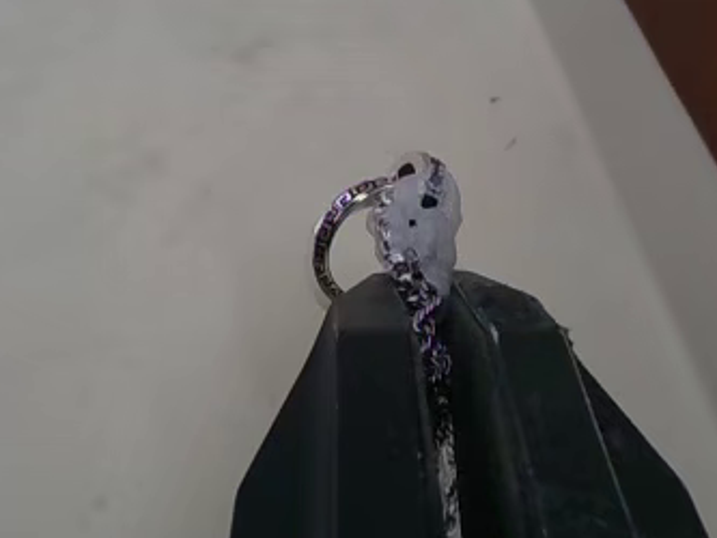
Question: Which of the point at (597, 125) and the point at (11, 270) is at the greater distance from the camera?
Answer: point at (597, 125)

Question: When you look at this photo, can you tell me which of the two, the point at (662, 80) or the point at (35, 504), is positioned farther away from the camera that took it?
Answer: point at (662, 80)

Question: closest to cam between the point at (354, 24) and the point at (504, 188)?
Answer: point at (504, 188)

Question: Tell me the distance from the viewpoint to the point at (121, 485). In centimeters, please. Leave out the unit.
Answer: 11.2

